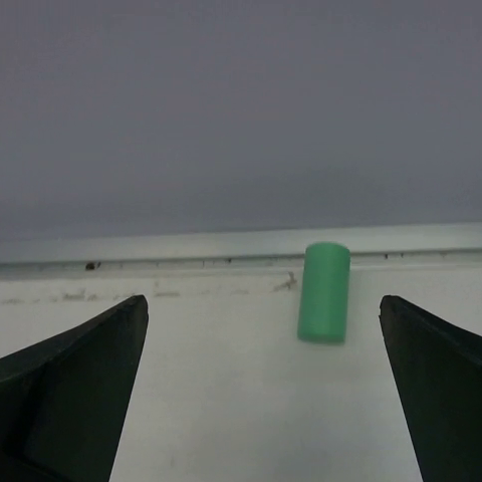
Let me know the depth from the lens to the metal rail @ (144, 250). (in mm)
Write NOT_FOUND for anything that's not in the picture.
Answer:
294 mm
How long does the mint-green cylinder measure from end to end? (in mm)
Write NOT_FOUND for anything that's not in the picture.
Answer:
68 mm
